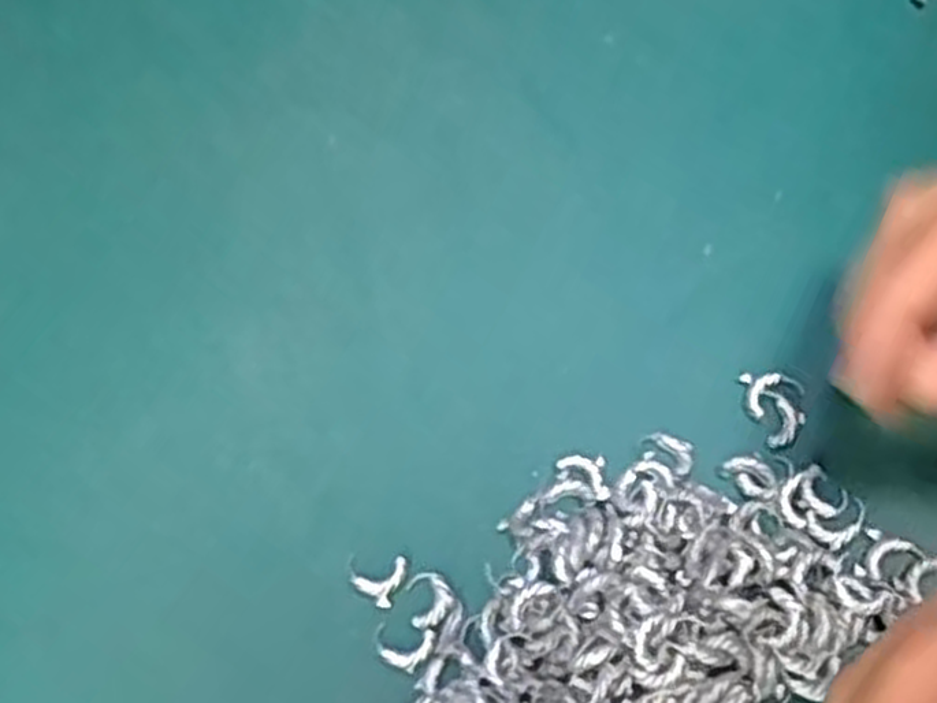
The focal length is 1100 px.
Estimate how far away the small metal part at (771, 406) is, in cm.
29.0
